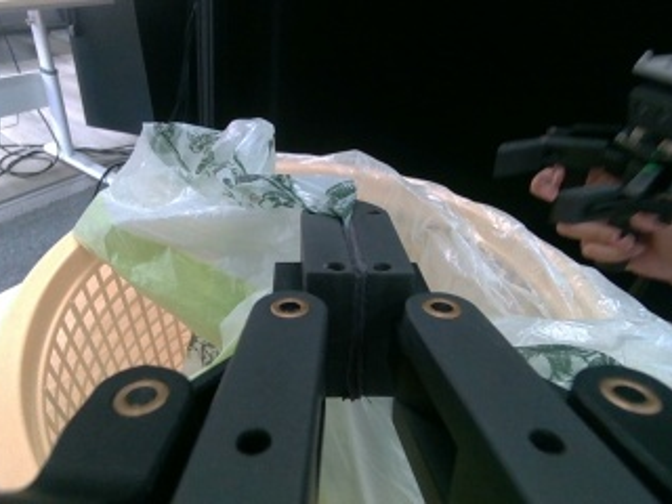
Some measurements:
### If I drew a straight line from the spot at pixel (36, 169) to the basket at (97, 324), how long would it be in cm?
212.9 cm

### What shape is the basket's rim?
rounded

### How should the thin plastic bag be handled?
gently, so it doesn't tear

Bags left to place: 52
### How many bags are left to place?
There are 52 bags left to place.

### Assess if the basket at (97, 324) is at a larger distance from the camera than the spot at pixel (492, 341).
yes

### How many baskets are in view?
just one

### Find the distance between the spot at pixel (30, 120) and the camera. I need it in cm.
230.1 cm

